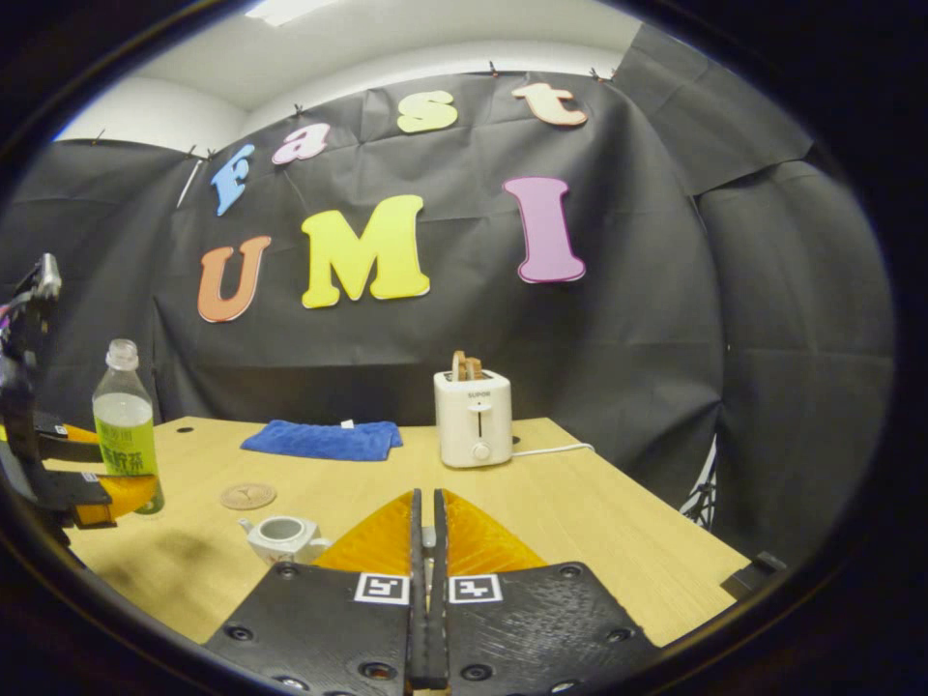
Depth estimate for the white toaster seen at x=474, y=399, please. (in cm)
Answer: Close to 51.4 cm.
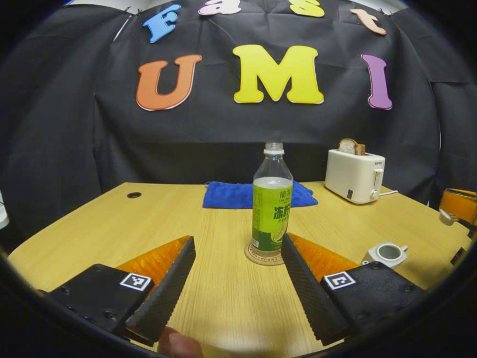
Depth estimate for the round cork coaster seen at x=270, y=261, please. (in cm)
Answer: Close to 23.6 cm.
